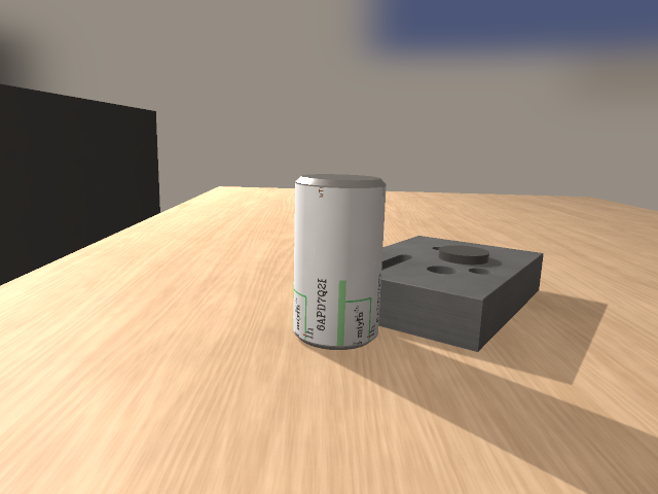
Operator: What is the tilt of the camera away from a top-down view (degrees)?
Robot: 78°
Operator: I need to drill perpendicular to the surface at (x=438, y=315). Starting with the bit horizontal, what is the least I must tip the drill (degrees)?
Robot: 0°
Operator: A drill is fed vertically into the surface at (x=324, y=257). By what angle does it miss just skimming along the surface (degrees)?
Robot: 0°
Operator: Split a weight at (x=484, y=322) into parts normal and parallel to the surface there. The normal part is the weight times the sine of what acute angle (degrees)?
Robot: 0°
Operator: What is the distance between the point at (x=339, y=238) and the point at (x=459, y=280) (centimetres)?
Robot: 12 cm
